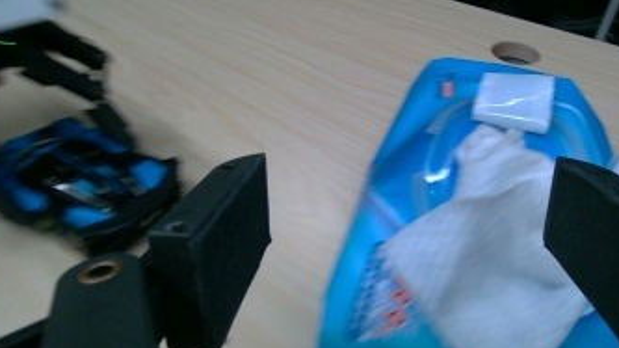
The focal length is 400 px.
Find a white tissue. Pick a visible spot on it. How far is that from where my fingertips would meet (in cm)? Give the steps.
Where the fingertips would meet: at (399, 179), depth ~ 11.2 cm
White tissue: at (513, 99), depth ~ 20.4 cm
Forward = object depth - fingertip depth = 20.4 - 11.2 = 9.2 cm
Right of the fingertips ~ 6.6 cm
Down from the fingertips ~ -3.4 cm
Total distance = sqrt(forward**2 + right**2 + down**2) = sqrt(9.2**2 + 6.6**2 + (-3.4)**2) = 11.8 cm
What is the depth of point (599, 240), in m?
0.081
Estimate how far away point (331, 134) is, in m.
0.300
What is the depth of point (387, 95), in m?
0.339
